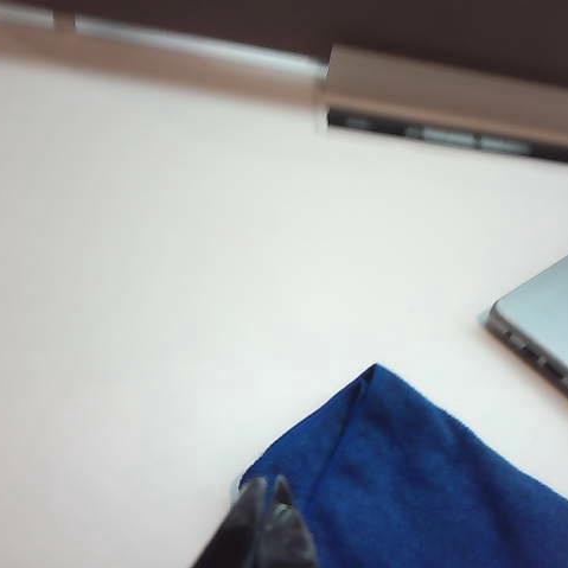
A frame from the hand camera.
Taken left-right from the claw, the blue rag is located 2 inches right.
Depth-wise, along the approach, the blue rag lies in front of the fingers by 6 inches.
